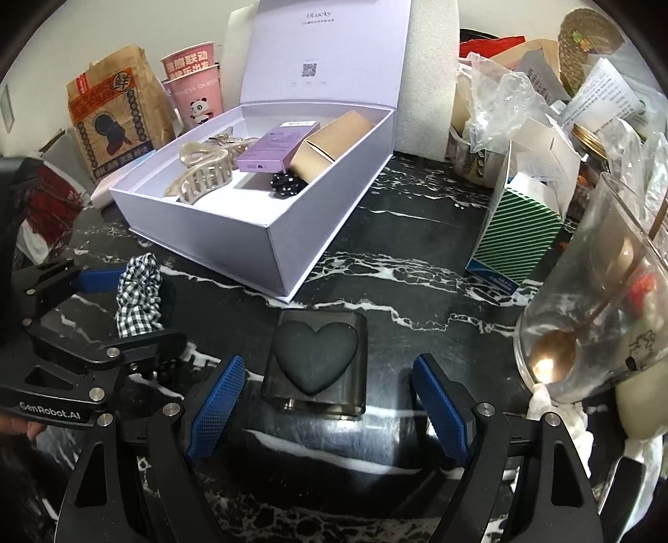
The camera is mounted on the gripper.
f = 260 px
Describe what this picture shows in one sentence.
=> Black grippers with blue pads reach over a cluttered black marbled surface holding a small dark case, an open lavender box of hair clips and small boxes, a clear glass pitcher with a spoon, paper cups, and assorted packaging.
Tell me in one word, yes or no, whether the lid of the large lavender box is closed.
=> No
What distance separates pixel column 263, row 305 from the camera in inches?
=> 6.2
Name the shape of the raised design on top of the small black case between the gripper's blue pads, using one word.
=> Heart
